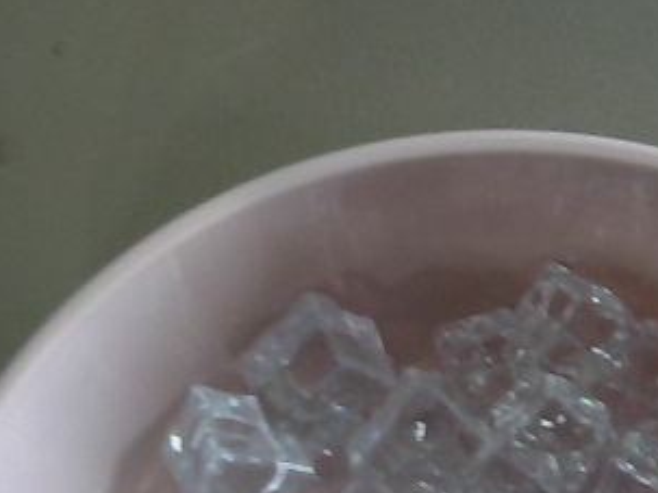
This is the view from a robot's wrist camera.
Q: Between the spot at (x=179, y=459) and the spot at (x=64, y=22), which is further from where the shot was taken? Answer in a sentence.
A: The spot at (x=64, y=22) is further away.
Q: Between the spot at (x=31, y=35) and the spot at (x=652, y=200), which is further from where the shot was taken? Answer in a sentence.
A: The spot at (x=31, y=35) is further away.
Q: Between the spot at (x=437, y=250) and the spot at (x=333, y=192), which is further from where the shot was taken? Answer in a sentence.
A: The spot at (x=437, y=250) is further away.
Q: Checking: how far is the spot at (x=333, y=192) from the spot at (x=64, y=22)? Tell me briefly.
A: 14.0 cm
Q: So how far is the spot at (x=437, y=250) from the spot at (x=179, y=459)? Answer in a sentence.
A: I'd say 7.1 cm.
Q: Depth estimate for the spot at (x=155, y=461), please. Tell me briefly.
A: 21.8 cm from the camera.
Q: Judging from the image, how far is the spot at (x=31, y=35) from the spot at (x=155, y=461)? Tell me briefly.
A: Approximately 12.6 cm.
